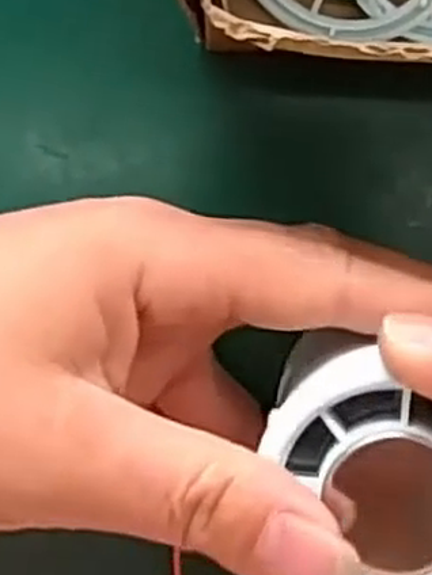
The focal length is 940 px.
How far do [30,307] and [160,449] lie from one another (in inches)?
1.45

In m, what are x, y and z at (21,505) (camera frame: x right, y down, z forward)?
(-0.035, 0.039, 0.182)

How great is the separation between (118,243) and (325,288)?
0.148 ft

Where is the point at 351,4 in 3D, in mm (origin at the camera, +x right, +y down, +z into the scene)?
(35, -74, 238)

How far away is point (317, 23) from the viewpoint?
9.48 inches

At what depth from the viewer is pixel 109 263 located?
0.620 ft

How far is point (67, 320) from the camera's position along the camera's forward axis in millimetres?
186

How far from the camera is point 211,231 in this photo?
200 mm

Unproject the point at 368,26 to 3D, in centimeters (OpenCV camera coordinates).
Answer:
(4.0, -6.8, 23.7)

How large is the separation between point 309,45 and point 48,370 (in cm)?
8.1

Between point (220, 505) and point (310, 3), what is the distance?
12.8 centimetres

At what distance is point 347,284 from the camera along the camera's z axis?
203 millimetres

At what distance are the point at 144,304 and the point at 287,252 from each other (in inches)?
1.27

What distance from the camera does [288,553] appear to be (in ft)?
0.620

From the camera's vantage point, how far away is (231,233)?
20.0 cm

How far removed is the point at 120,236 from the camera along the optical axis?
7.54 inches

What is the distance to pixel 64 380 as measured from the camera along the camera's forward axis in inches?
7.26

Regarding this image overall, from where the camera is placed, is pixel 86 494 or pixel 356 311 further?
pixel 356 311

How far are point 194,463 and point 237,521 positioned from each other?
14 millimetres
